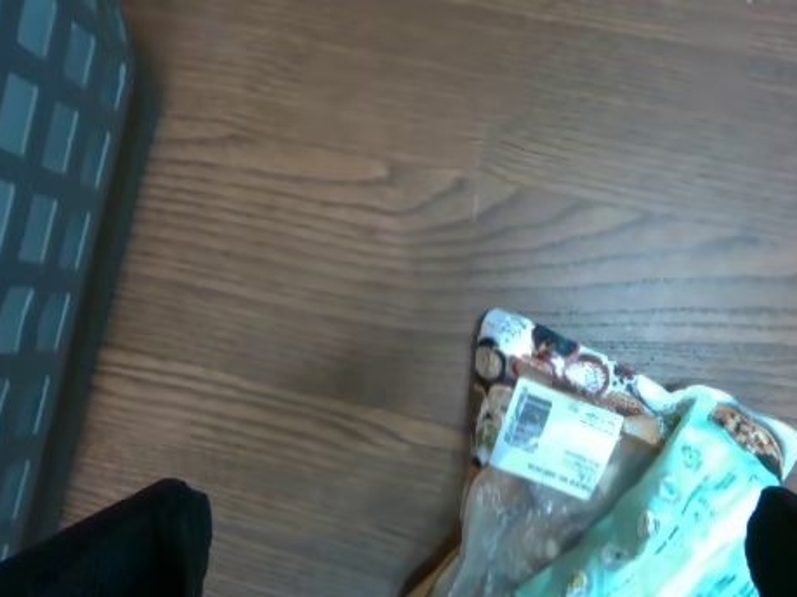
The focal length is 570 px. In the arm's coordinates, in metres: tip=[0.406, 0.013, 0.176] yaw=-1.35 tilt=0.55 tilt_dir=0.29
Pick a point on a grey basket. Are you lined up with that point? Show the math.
Grey basket: at (23, 61)
Where the gripper would land: (483, 424)
Error right in the picture ≈ -0.156 m
Error up in the picture ≈ 0.126 m
Picture right, in the arm's axes = (cos(yaw), sin(yaw)) = (cos(-1.35), sin(-1.35)) = (0.219, -0.976)
Picture up, in the arm's axes = (-sin(yaw), cos(yaw)) = (0.976, 0.219)
Move = error right * picture right + error up * picture up = -0.156 * (0.219, -0.976) + 0.126 * (0.976, 0.219) = (0.089, 0.180) m
Target = tip + move = (0.406, 0.013) + (0.089, 0.180) = (0.495, 0.193) m
Distance to move = sqrt(0.089^2 + 0.180^2) = 0.201 m
Lined up (within 0.02 m)? 0.201 >= 0.02, so no
